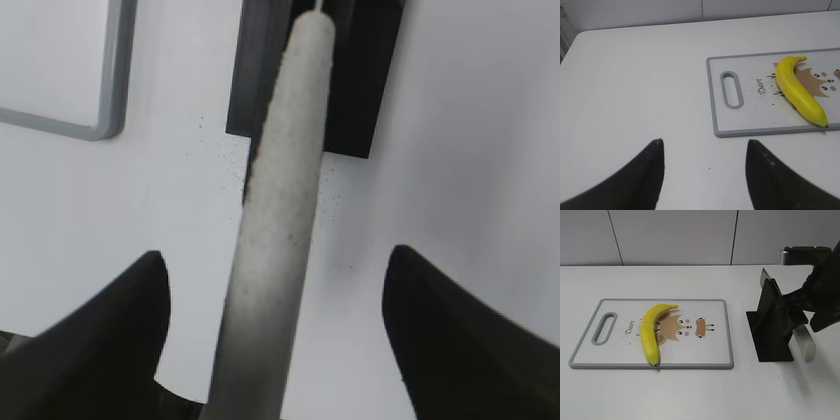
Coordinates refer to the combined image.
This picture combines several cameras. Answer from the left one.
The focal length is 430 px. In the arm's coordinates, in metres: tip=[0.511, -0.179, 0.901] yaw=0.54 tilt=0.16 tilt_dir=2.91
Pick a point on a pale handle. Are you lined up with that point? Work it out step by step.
Pale handle: pixel (280, 228)
Spot straight below the gripper: (277, 284)
Gap right in the image ~ 0.002 m
Gap up in the image ~ 0.025 m
Image right, in the arm's axes = (cos(yaw), sin(yaw)) = (cos(0.54), sin(0.54)) = (0.858, 0.514)
Image up, in the arm's axes = (-sin(yaw), cos(yaw)) = (-0.514, 0.858)
Move = gap right * image right + gap up * image up = 0.002 * (0.858, 0.514) + 0.025 * (-0.514, 0.858) = (-0.011, 0.022) m
Goal = tip + move = (0.511, -0.179) + (-0.011, 0.022) = (0.500, -0.157) m
Length of the move = sqrt((-0.011)**2 + 0.022**2) = 0.025 m
Lined up (within 0.02 m)? 0.025 >= 0.02, so no
